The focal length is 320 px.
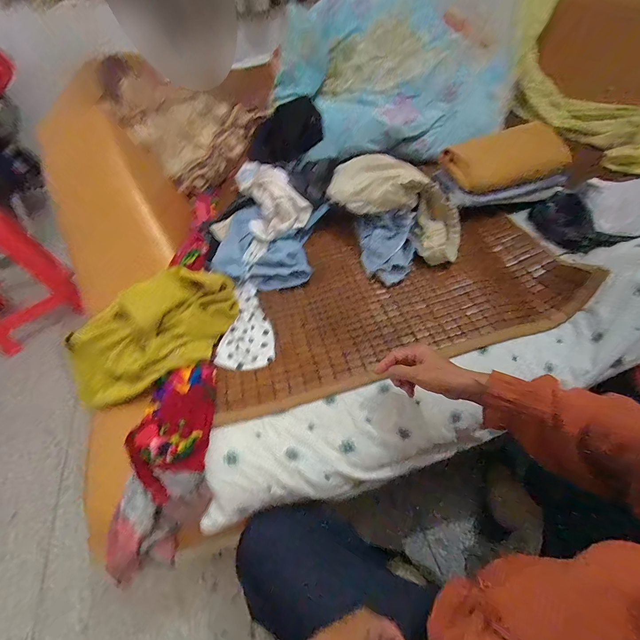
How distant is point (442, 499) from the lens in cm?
80.7

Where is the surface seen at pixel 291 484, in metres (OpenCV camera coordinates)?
(-0.044, 0.258, 0.503)

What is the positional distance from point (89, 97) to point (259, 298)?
25.81 inches

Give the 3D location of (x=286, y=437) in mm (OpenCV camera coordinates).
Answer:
(-56, 193, 530)

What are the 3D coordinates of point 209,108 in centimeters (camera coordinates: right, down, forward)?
(-40.1, -77.0, 116.9)

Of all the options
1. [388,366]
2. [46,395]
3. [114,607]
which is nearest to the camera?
[388,366]

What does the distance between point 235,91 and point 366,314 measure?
1181mm

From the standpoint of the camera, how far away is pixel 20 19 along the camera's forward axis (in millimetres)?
1465

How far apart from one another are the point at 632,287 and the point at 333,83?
3.355 feet

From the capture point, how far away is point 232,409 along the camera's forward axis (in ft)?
1.81

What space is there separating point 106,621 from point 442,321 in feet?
3.19

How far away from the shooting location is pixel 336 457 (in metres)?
0.52

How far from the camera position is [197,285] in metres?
0.61

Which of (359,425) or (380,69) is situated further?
(380,69)

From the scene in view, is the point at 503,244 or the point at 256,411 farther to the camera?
the point at 503,244

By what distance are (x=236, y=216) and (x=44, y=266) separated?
101.6cm

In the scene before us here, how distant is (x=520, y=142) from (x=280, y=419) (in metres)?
0.87

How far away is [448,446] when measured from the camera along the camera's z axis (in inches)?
21.54

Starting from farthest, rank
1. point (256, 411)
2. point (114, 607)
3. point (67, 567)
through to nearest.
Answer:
point (67, 567) > point (114, 607) > point (256, 411)

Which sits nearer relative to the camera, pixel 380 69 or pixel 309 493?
pixel 309 493

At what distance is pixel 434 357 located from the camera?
45.2 centimetres

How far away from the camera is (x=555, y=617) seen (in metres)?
0.23

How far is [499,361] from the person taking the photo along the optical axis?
0.58 m
